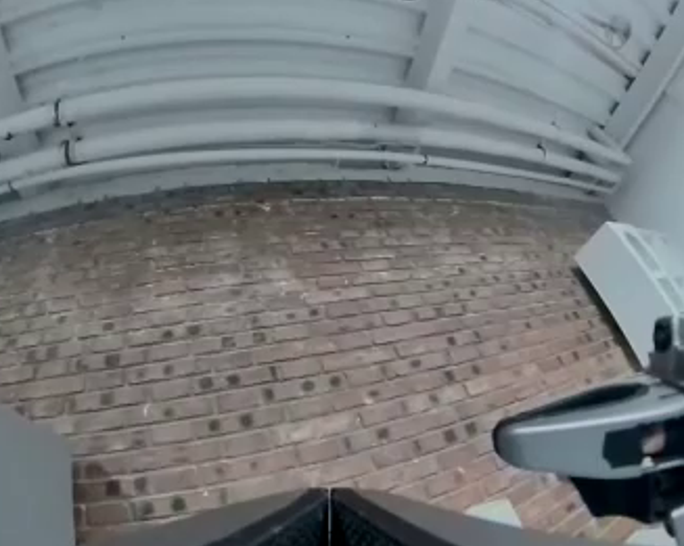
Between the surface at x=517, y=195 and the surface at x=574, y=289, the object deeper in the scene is the surface at x=517, y=195.
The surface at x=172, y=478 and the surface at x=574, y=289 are 1.81 m apart.
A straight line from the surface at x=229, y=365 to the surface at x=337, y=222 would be 0.74 m long.
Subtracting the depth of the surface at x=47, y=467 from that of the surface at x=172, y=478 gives 0.18 m.
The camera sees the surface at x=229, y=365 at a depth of 0.82 m.
